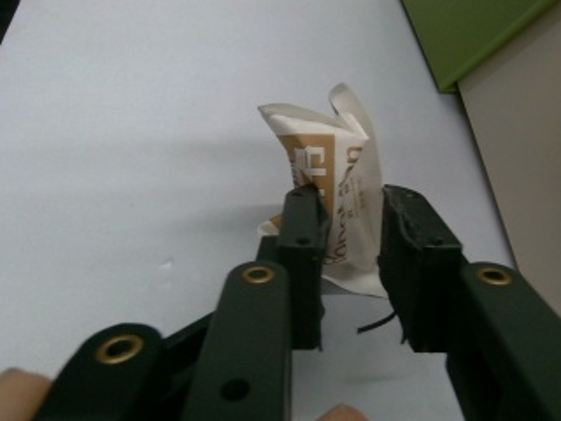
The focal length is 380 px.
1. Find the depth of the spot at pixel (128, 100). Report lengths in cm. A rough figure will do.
15
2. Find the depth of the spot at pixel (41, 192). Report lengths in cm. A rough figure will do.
13
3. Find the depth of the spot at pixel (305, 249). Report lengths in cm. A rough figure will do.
7
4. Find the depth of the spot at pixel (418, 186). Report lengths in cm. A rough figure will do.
14
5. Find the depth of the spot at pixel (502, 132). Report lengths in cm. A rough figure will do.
13
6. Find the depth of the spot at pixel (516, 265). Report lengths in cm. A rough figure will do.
12
